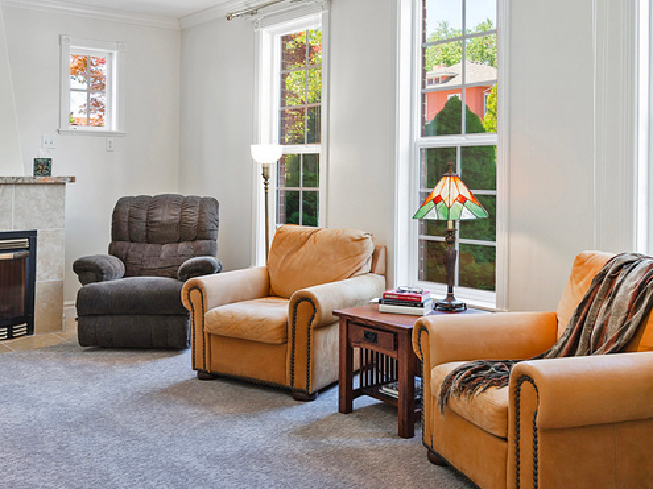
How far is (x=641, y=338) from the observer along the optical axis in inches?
107

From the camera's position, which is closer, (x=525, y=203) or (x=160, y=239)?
(x=525, y=203)

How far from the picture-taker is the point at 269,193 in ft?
18.6

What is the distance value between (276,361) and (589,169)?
1.86m

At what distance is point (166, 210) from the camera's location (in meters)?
5.59

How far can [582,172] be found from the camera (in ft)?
11.9

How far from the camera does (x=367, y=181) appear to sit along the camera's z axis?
4.80m

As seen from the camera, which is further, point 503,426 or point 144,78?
point 144,78

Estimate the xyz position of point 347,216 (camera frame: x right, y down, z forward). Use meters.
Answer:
(0.13, -0.20, 4.97)

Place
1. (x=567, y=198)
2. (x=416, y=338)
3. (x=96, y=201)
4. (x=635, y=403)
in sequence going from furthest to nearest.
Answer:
(x=96, y=201) → (x=567, y=198) → (x=416, y=338) → (x=635, y=403)

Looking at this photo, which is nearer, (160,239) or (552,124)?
(552,124)

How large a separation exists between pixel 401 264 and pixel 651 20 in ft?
6.47

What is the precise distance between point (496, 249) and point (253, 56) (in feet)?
8.95

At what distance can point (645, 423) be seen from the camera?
2513 millimetres

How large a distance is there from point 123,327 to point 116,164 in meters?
1.99

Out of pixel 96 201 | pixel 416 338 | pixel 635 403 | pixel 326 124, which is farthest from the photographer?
pixel 96 201

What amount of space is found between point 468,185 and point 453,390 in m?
1.76

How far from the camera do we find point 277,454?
3.13 metres

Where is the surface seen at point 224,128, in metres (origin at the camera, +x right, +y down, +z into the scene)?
(-0.88, -1.00, 6.11)

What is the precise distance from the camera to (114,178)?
20.7ft

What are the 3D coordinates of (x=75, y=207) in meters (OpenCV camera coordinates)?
(-2.17, -0.32, 6.09)

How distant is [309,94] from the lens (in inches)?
216

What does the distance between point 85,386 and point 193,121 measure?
122 inches
